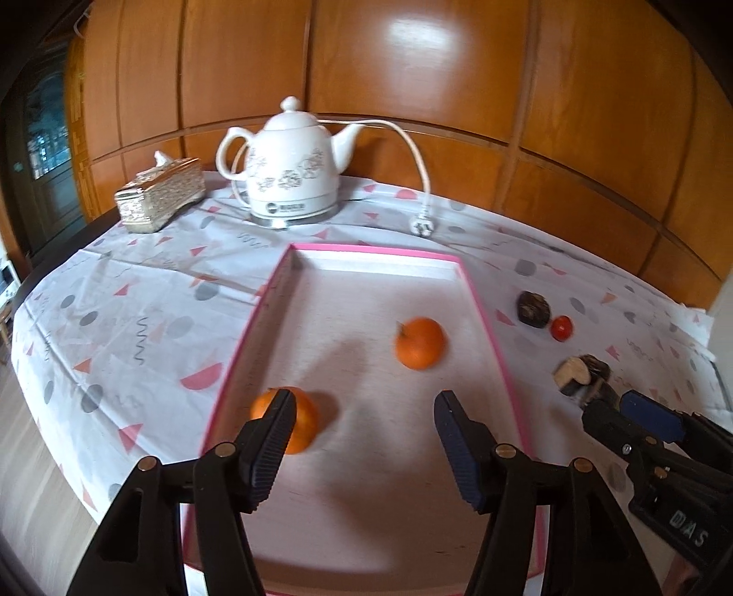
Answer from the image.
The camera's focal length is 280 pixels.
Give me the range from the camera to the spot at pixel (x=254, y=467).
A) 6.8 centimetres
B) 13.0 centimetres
A) 6.8 centimetres
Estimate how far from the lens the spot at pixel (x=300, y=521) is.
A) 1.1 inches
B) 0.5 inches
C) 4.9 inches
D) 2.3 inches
C) 4.9 inches
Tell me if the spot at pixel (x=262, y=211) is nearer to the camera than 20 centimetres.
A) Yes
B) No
B) No
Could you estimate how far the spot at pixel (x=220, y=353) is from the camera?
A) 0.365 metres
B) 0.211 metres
B) 0.211 metres
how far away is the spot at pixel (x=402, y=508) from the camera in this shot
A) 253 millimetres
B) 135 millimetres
B) 135 millimetres
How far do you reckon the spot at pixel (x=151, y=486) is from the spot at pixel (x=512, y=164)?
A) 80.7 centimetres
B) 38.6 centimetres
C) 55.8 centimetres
C) 55.8 centimetres
